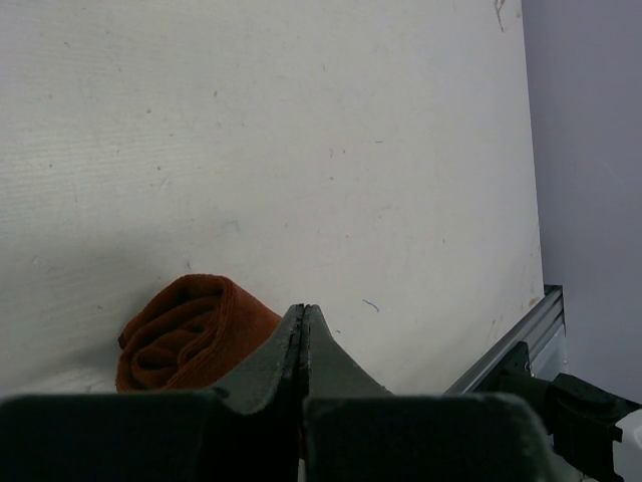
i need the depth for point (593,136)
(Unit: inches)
24.0 inches

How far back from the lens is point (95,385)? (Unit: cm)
19.2 centimetres

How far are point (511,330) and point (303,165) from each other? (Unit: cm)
43.3 centimetres

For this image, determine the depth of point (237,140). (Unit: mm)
247 millimetres

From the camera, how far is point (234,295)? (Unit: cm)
18.8 centimetres

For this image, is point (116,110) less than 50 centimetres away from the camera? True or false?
True

